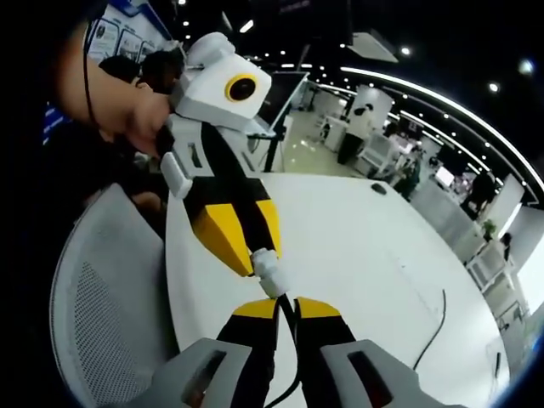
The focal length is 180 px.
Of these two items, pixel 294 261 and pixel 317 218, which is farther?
pixel 317 218

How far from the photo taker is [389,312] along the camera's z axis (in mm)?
312

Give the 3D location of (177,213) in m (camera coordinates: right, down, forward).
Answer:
(-0.246, 0.007, 0.379)

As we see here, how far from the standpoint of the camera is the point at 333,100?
184.46 inches

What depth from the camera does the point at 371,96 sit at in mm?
4113

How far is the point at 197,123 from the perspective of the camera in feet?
0.410

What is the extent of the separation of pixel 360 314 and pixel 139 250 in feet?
1.447

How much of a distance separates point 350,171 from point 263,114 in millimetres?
3071

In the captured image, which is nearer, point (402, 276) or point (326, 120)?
point (402, 276)

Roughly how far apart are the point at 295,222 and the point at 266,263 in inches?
14.64

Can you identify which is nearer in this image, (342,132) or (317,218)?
(317,218)

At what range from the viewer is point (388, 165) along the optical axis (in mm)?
2388

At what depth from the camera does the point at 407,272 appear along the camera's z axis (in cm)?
43.3

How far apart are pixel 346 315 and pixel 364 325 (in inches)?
1.91

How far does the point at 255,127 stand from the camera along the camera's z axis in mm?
581

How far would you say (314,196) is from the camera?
608mm

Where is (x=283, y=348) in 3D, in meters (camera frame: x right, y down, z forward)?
(0.005, 0.217, 0.225)

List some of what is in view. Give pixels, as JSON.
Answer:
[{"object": "thin black cable", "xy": [290, 314]}]
